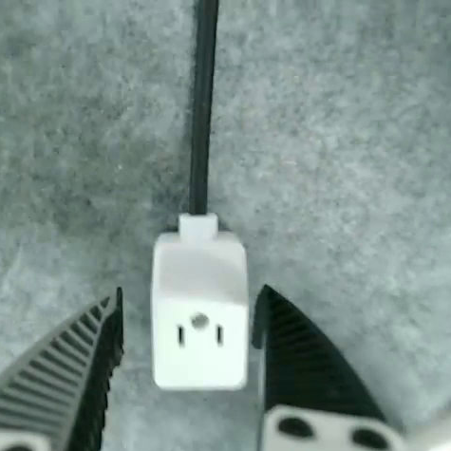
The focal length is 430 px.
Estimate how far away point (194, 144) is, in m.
0.13
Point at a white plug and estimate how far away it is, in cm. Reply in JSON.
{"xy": [198, 272], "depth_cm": 12.8}
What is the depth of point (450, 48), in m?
0.12
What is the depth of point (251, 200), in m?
0.14
